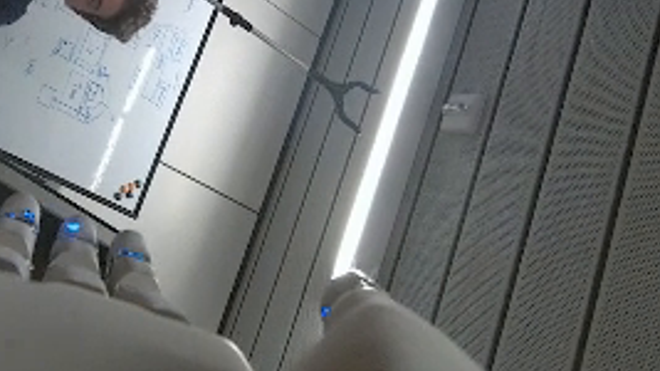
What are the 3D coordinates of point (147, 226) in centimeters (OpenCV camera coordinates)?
(-77.1, 15.9, 218.2)

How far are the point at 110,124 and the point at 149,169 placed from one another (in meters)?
0.218

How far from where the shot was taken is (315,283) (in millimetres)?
2100

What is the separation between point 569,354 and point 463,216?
454mm

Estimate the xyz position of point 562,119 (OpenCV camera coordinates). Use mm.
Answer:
(587, -169, 1673)

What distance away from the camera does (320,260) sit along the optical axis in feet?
6.943

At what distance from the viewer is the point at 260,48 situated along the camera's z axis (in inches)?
97.37

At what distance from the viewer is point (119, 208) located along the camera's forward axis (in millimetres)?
1894

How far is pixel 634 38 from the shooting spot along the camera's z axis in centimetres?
161.8

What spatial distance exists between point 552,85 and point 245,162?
1237mm

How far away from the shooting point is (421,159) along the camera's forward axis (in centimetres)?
197.2

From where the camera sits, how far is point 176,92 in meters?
2.001

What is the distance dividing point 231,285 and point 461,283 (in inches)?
43.65

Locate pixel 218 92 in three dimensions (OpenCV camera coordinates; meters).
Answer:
(-0.502, -0.379, 2.352)

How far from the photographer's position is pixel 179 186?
2.265m

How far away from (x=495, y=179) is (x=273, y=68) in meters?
1.163

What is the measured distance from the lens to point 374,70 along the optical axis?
228.4cm

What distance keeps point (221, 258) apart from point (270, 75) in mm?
805
